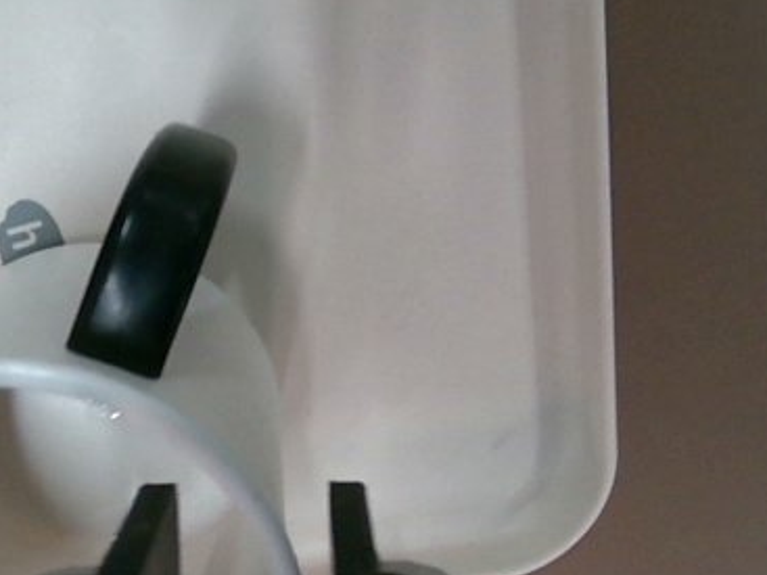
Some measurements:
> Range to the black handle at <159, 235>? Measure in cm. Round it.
~13 centimetres
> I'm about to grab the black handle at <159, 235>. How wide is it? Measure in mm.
~16 millimetres
